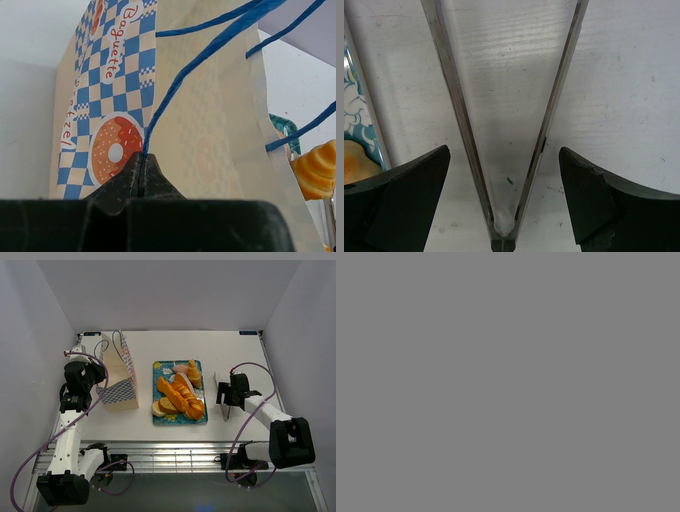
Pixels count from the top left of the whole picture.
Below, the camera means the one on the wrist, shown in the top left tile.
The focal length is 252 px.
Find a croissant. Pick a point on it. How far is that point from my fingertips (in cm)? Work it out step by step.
Where the fingertips would meet: at (144, 159), depth ≈ 14.9 cm
Croissant: at (317, 168), depth ≈ 43.3 cm
Forward = object depth − fingertip depth = 43.3 − 14.9 = 28.4 cm
Right of the fingertips ≈ 29.1 cm
Down from the fingertips ≈ 4.8 cm
Total distance = √(forward² + right² + down²) = √(28.4² + 29.1² + 4.8²) = 40.9 cm
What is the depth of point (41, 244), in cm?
3.0
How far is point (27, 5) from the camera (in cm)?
40.9
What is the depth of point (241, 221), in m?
0.031
